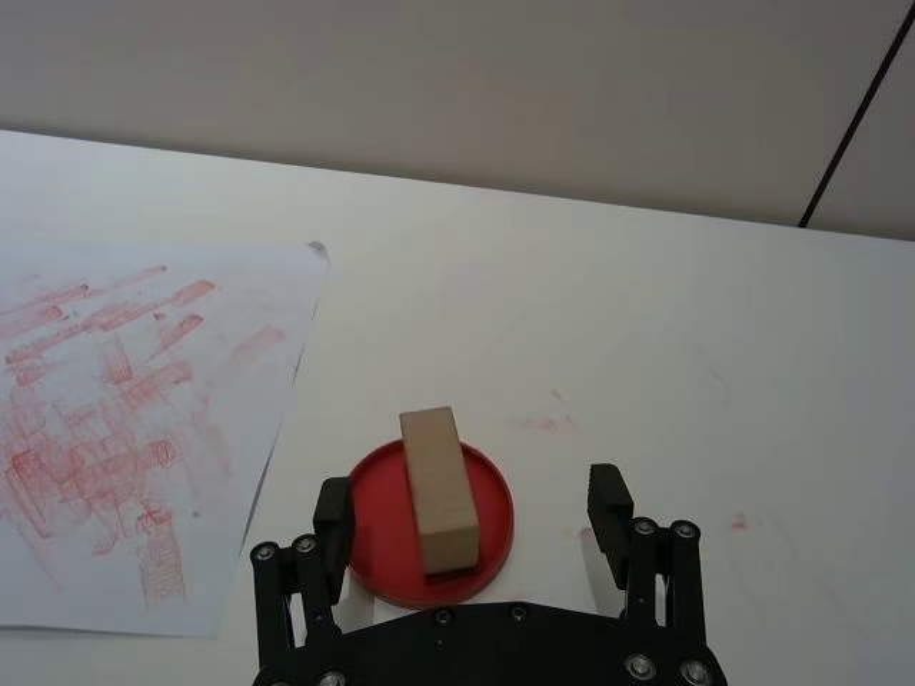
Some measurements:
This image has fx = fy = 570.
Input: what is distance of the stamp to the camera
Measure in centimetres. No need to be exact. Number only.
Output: 18
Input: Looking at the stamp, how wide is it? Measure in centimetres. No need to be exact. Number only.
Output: 2
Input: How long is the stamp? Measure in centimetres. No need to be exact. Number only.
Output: 5
